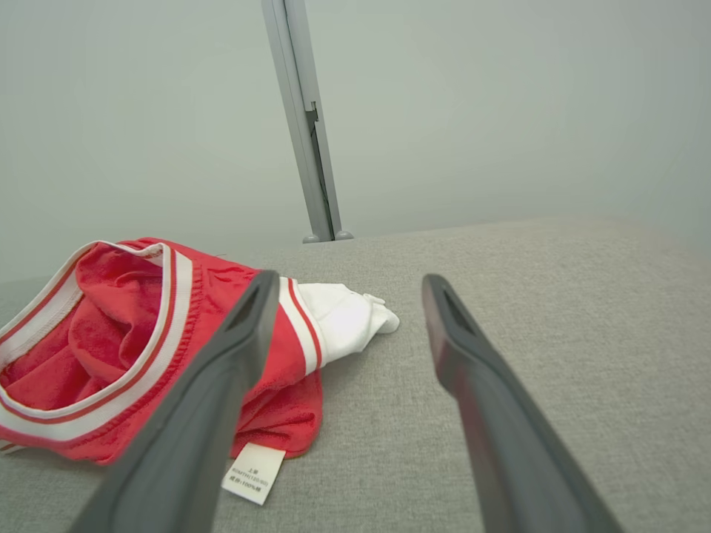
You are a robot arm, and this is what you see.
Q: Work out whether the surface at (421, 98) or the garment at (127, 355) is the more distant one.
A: I think the surface at (421, 98).
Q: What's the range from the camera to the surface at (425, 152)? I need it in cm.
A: Looks like 66.0cm.
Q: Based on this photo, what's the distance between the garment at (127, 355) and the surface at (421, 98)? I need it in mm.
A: Approximately 584mm.
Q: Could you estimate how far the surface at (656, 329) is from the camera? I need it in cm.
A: Roughly 25.7cm from the viewpoint.
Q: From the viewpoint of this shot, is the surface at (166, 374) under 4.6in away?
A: No
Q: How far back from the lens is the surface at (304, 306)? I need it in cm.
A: Estimated at 24.0cm.
